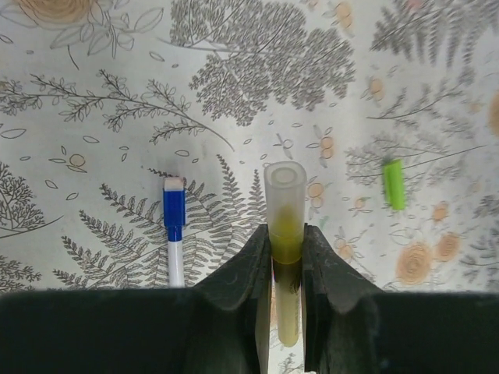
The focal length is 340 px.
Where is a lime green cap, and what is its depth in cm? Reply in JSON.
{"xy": [392, 169], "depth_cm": 27.2}
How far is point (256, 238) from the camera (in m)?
0.117
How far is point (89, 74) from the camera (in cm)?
18.8
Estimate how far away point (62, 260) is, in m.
0.198
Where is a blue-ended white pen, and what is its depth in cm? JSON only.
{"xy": [174, 183], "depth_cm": 20.6}
